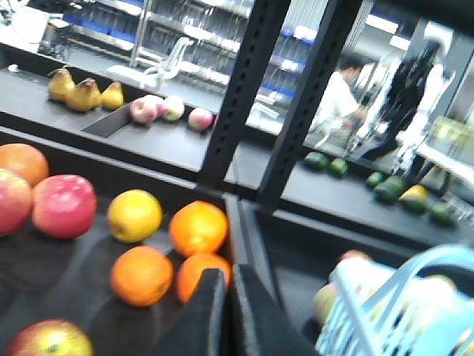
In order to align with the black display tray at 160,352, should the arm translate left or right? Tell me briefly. Relative to the end effector, the black display tray at 160,352 falls on the left.
